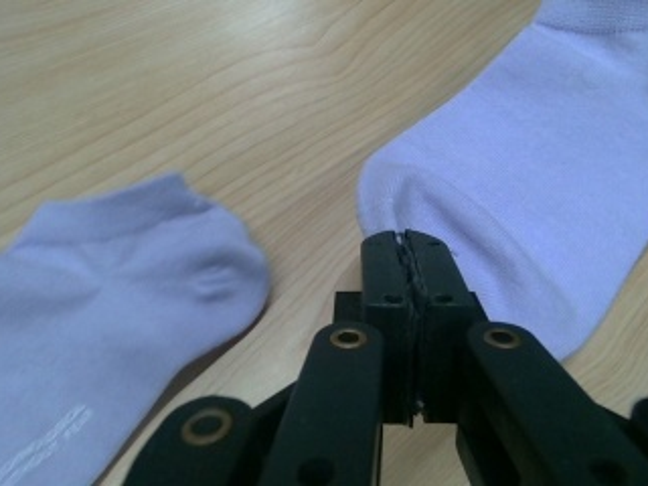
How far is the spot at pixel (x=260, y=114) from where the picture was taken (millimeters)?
About 207 millimeters.
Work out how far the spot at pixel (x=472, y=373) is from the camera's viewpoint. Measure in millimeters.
That's 68 millimeters.
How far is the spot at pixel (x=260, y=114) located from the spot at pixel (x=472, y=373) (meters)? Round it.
Roughly 0.17 meters.
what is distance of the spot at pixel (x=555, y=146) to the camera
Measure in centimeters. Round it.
18 centimeters.
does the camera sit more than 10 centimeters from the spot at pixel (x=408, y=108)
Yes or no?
Yes
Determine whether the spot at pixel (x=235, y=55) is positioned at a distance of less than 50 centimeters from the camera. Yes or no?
Yes
